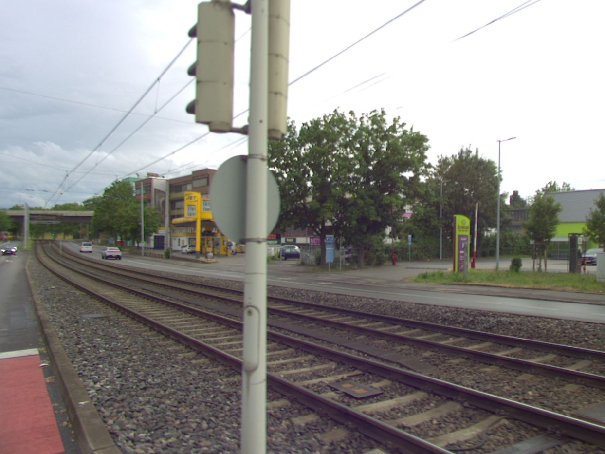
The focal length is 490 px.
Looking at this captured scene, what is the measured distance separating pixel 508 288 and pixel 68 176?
3221 centimetres

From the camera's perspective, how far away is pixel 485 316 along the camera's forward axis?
1045cm

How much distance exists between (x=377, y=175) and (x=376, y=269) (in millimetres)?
6811

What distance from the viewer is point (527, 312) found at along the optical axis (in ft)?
39.4

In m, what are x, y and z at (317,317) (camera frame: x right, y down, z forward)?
(0.38, 2.07, 11.39)

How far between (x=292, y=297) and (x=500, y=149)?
19504 mm

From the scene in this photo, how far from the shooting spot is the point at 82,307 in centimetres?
1433

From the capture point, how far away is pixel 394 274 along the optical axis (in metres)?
31.1

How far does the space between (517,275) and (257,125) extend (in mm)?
23224

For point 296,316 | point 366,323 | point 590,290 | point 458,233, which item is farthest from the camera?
point 458,233

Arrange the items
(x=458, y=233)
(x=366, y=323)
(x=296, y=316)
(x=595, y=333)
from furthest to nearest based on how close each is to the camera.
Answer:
1. (x=458, y=233)
2. (x=296, y=316)
3. (x=366, y=323)
4. (x=595, y=333)

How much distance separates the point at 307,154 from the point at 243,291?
54.3ft

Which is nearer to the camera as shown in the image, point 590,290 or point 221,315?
point 221,315

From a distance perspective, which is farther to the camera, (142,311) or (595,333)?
(142,311)

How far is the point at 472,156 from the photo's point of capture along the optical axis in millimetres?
57685

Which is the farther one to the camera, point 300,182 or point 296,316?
point 300,182

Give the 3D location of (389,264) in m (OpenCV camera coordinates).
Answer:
(7.24, 2.99, 39.59)

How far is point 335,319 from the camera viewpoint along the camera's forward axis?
10871 mm

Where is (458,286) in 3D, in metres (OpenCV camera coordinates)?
(7.46, 2.75, 22.39)

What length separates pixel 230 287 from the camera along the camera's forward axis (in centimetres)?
2181

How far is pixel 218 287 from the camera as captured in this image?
2153cm

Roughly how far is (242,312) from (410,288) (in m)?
11.7

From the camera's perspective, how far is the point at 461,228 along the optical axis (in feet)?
94.0
